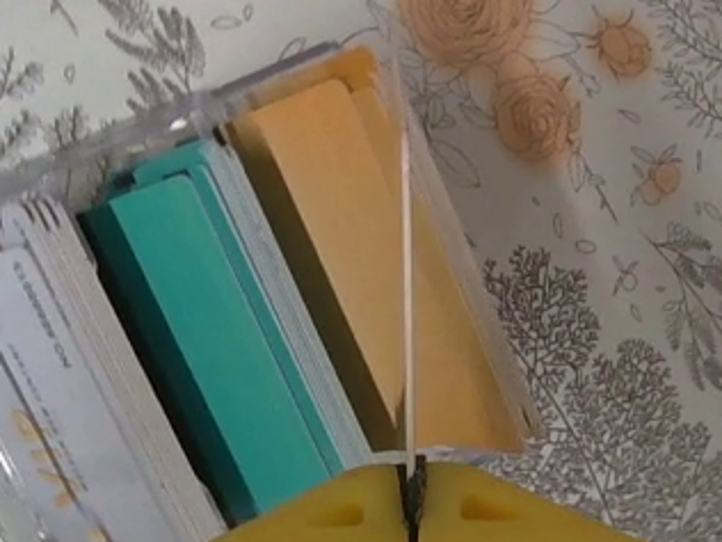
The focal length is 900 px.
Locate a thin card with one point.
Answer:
[405,289]

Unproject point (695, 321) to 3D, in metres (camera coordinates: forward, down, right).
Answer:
(0.299, 0.017, 0.113)

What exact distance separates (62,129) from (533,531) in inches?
7.51

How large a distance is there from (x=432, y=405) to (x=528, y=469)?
0.323 ft

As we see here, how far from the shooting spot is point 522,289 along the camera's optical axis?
0.278 meters

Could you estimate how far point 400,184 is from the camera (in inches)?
7.10

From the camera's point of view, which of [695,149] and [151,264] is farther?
[695,149]

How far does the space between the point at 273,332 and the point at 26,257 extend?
2.10 inches

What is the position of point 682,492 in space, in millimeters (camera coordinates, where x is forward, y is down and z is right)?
(305, 74, 108)

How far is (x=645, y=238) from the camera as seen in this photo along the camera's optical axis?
290 mm

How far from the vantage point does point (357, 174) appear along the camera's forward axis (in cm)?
18.5

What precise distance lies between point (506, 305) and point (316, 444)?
0.328 ft

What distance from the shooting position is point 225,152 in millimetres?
181

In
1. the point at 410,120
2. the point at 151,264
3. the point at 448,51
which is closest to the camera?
the point at 410,120

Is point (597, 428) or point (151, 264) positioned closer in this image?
point (151, 264)

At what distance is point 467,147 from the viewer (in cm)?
26.8

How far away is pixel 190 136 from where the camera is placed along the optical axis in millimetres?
190

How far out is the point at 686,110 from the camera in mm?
289
